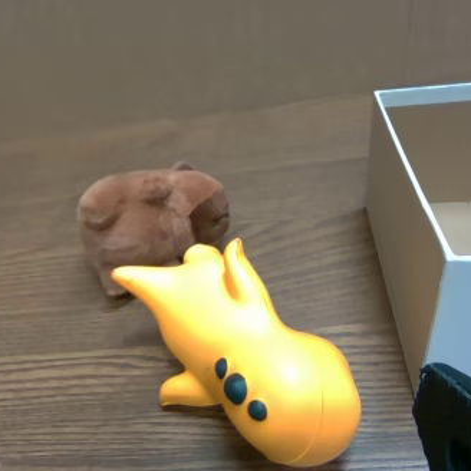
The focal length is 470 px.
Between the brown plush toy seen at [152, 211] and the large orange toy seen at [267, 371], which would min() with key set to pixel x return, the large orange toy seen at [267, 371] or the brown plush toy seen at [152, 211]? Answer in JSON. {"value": "the brown plush toy"}
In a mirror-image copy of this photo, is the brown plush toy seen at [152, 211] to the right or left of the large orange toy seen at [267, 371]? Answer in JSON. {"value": "right"}
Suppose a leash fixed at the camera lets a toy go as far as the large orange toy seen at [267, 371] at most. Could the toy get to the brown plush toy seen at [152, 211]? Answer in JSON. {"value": "no"}
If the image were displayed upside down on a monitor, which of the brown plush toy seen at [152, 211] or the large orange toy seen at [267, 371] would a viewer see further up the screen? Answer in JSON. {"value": "the large orange toy"}
